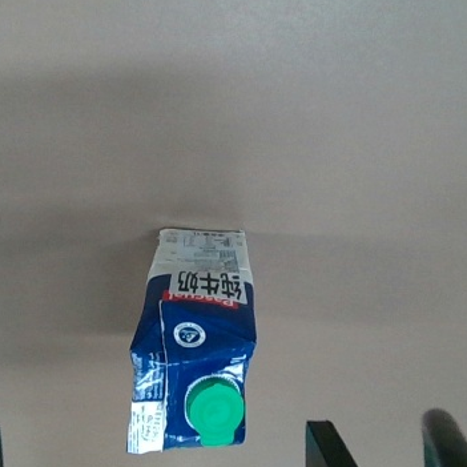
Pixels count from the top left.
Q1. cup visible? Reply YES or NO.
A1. NO

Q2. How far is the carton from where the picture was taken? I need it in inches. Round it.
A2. 11 inches

